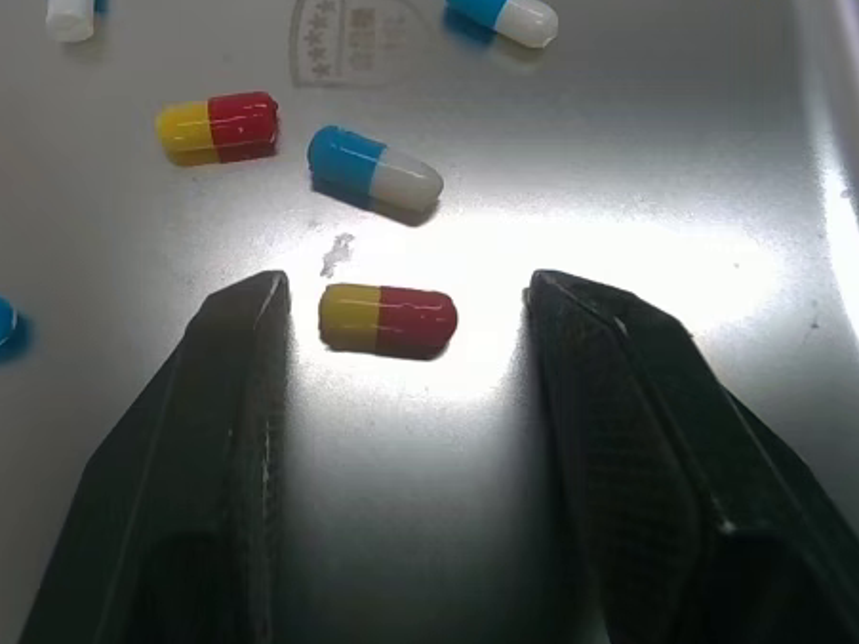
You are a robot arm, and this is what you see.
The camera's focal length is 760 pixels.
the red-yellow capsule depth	0.10 metres
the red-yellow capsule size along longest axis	0.02 metres
